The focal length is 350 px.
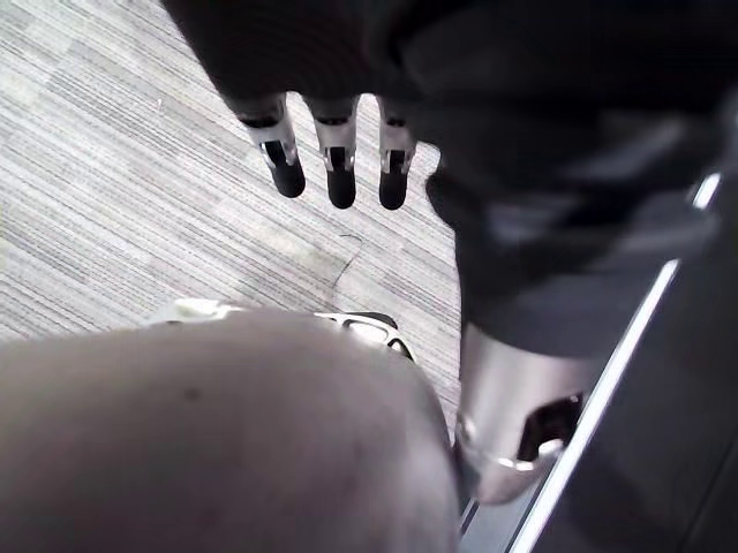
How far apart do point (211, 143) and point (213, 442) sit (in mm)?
651

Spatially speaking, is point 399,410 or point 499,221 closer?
point 499,221

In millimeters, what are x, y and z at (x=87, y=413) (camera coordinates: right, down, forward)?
(-52, 23, 62)

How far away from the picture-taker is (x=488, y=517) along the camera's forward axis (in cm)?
48.0

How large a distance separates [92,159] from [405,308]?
0.578 meters

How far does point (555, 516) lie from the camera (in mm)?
501

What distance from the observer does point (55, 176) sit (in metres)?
0.567

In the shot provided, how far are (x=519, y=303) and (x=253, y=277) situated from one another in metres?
0.587

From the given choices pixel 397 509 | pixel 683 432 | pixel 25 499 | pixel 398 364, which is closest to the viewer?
pixel 25 499

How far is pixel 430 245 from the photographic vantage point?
63.7cm

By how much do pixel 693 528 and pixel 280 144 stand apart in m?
0.784

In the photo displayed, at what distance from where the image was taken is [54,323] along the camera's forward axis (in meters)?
0.561

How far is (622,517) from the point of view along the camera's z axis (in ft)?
1.709

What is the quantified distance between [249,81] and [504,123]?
0.061 meters

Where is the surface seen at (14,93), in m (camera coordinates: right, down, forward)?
(-0.601, -0.319, 0.561)

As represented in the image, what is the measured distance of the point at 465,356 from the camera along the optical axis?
0.261 ft

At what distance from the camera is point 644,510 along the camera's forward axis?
526mm

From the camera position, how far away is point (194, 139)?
1.948 feet

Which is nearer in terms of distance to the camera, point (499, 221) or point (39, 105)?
point (499, 221)

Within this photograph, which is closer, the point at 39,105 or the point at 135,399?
the point at 135,399

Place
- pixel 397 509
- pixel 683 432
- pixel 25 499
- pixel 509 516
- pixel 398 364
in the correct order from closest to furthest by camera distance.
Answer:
1. pixel 25 499
2. pixel 397 509
3. pixel 398 364
4. pixel 509 516
5. pixel 683 432

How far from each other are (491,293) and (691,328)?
0.669 metres

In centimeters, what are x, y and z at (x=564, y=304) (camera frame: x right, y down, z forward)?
(3.3, 0.3, 6.2)
